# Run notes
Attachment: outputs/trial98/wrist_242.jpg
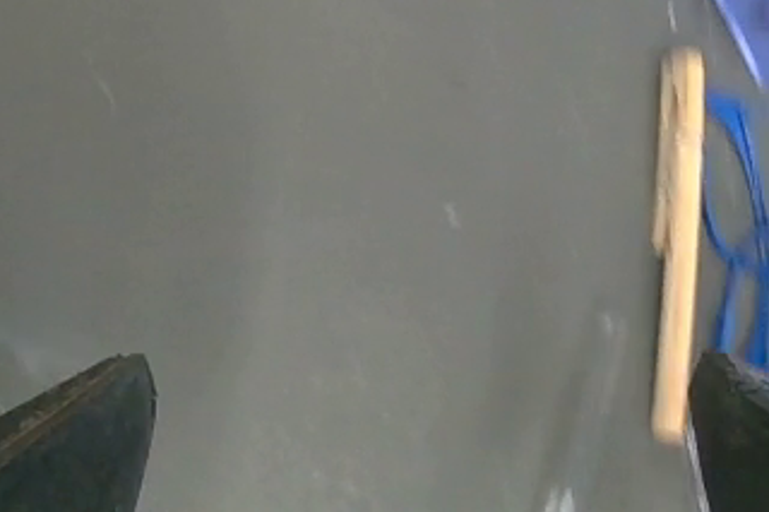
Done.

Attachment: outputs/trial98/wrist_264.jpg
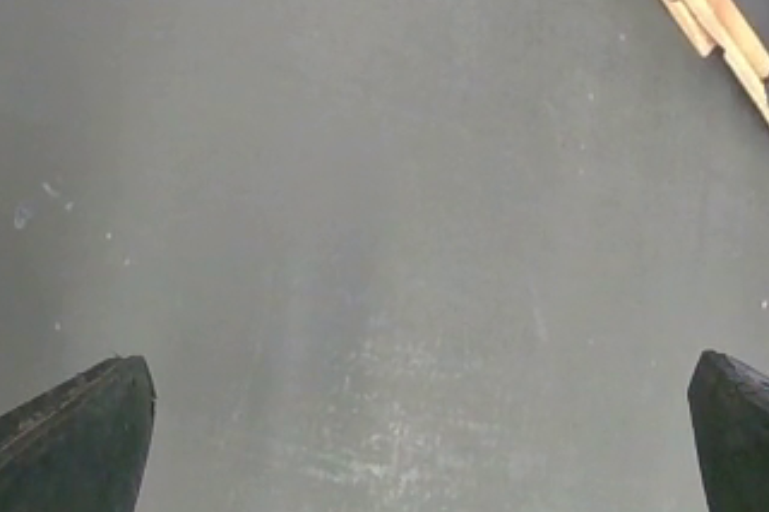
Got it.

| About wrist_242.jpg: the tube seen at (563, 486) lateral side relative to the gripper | Right |
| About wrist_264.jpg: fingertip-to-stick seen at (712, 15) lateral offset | Right 108 mm |
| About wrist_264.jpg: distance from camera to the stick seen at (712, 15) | 345 mm |
